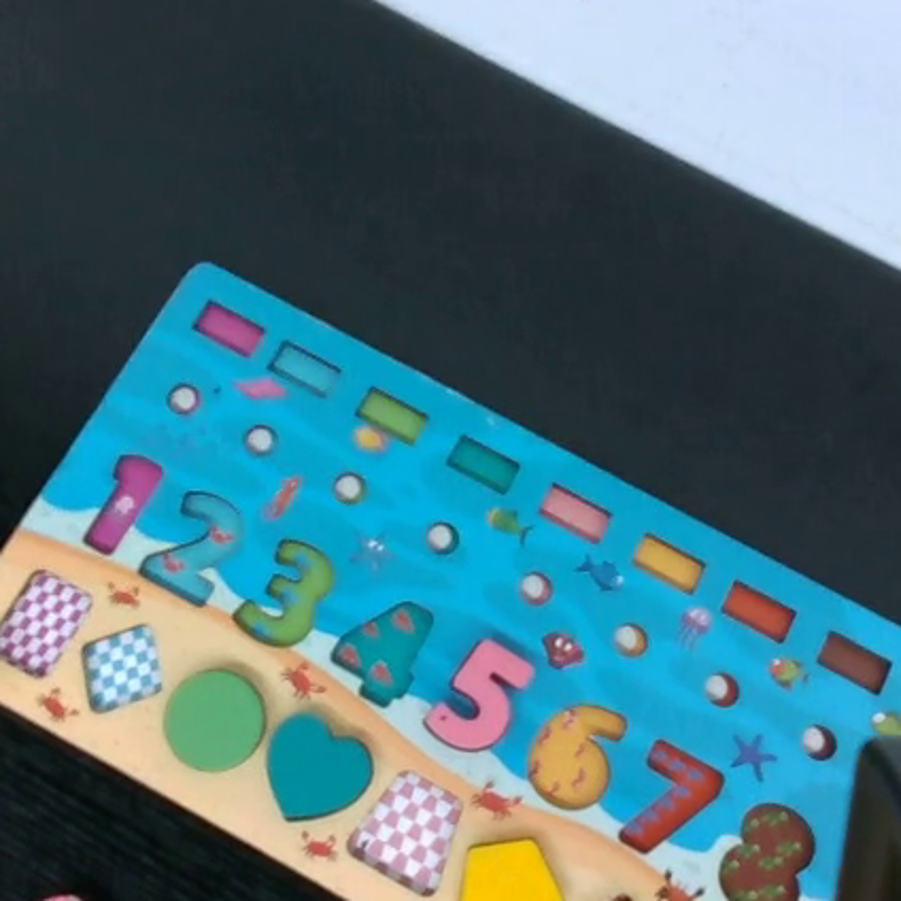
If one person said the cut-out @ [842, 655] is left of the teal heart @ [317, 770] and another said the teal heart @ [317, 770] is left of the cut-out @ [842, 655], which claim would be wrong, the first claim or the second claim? the first claim
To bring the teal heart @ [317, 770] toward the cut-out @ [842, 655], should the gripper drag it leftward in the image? no
